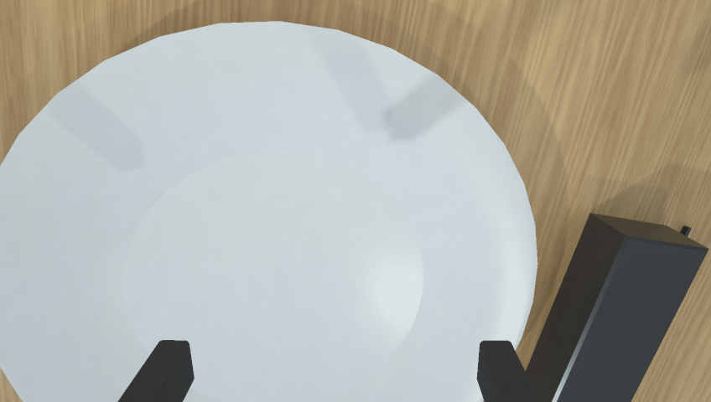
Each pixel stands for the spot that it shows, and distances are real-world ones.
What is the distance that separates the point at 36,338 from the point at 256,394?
0.355 feet

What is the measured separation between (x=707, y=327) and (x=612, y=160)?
0.458ft

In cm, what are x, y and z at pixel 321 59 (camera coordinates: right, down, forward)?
(-1.3, -5.6, 18.6)

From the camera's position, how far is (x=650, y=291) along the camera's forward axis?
233 mm

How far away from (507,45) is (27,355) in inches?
10.14

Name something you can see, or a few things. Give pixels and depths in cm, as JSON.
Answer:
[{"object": "block", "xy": [612, 310], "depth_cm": 23.4}, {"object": "plate", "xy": [262, 224], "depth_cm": 22.1}]

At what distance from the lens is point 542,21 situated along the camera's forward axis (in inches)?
8.23

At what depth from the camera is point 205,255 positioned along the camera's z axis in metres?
0.223

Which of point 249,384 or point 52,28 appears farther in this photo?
point 249,384

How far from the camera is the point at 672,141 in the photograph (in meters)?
0.240

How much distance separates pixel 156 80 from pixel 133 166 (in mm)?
39

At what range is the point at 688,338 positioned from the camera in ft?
0.954

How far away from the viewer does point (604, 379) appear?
251 millimetres

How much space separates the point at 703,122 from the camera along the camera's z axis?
0.781ft

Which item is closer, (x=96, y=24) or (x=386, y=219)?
(x=96, y=24)

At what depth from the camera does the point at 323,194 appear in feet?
0.721

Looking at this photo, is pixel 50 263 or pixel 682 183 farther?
pixel 682 183

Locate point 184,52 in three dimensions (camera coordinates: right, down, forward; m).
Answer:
(-0.064, -0.056, 0.178)
